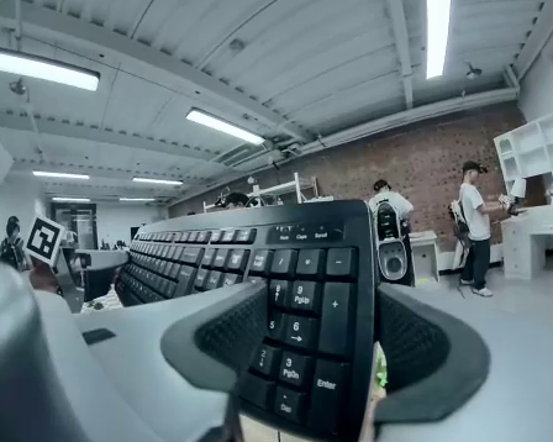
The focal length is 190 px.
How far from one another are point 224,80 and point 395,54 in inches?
80.72

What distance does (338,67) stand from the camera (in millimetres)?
1644

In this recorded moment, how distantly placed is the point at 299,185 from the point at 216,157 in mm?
1953

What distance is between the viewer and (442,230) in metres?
2.185

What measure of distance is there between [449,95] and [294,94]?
2.672 metres

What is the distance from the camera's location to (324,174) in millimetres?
3425

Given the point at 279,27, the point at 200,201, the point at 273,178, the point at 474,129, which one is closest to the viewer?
the point at 279,27

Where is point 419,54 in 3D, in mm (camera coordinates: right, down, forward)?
(1550, -1909, 1211)

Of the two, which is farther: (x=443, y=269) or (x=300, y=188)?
(x=300, y=188)

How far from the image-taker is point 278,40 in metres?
1.311

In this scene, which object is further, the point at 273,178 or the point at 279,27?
the point at 273,178

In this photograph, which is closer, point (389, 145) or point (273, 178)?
point (389, 145)

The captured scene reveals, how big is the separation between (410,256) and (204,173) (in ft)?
17.095

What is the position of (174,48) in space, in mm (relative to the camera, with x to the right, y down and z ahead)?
(-1091, -1566, 1301)

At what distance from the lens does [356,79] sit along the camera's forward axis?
5.999 ft

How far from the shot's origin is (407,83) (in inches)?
60.61

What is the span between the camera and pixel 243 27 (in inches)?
45.64

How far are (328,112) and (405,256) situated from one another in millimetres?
2476

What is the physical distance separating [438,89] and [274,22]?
2626mm

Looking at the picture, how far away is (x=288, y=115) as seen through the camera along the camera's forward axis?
2.724m

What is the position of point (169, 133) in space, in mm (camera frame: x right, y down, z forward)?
(-1913, -1421, 2933)

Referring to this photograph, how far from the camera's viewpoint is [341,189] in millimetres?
3227

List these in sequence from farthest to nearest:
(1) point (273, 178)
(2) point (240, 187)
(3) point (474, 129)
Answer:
(2) point (240, 187), (1) point (273, 178), (3) point (474, 129)
